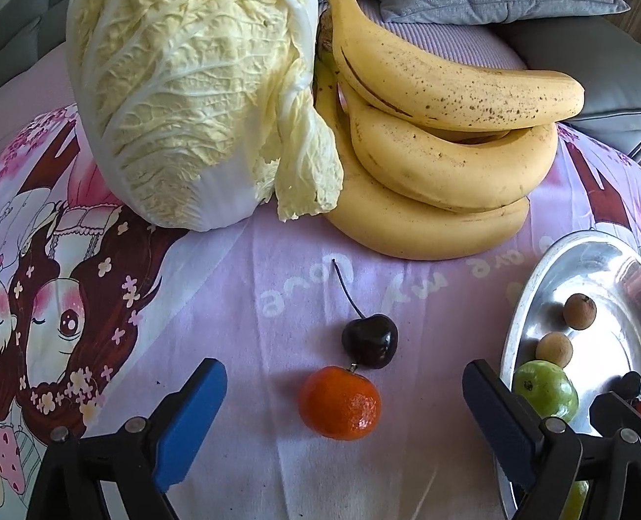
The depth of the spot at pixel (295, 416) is 5.4 inches.
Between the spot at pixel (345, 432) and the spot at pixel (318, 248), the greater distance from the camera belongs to the spot at pixel (318, 248).
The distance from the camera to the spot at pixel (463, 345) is 6.0 inches.
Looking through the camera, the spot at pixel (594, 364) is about 5.6 inches away.
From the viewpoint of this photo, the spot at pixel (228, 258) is 6.9 inches away.
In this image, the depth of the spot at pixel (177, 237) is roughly 7.2 inches.
